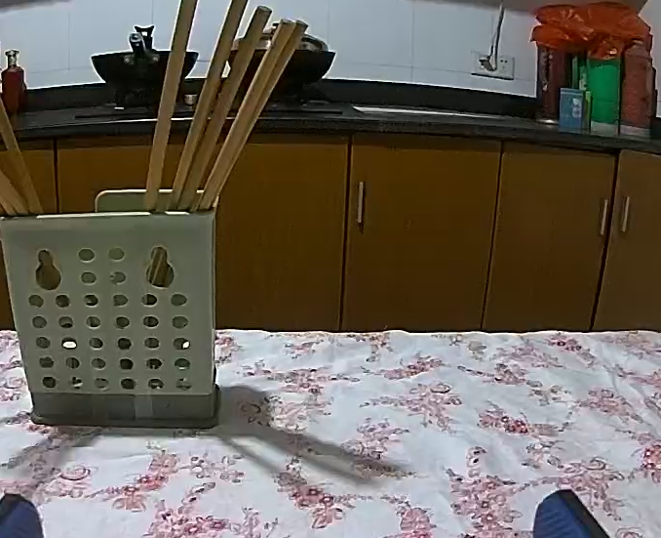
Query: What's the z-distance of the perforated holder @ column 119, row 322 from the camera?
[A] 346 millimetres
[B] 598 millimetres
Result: A
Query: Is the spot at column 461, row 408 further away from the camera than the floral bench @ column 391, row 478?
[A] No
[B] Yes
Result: B
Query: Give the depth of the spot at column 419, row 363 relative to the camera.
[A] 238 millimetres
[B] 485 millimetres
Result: B
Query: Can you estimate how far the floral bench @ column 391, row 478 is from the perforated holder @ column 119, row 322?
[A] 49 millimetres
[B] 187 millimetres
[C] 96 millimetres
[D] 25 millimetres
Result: B
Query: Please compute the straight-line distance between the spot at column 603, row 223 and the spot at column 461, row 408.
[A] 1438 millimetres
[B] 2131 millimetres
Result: A
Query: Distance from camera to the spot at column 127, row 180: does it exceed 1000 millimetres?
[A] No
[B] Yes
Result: B
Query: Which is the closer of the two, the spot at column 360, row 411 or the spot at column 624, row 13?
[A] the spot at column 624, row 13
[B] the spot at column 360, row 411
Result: B
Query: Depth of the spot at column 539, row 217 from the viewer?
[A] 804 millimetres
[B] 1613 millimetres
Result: B
